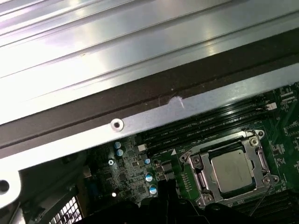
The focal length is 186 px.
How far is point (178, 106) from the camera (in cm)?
6.7
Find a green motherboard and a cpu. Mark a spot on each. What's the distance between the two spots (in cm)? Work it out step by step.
Green motherboard: at (136, 182), depth ≈ 21.7 cm
Cpu: at (233, 172), depth ≈ 20.7 cm
Difference in the image plane ≈ 11.1 cm
Depth difference = 21.7 - 20.7 = 1.0 cm
Straight-line distance = √(difference in the image plane² + depth difference²) = √(11.1² + 1.0²) = 11.1 cm
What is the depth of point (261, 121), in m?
0.214
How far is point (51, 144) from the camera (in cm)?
6.9
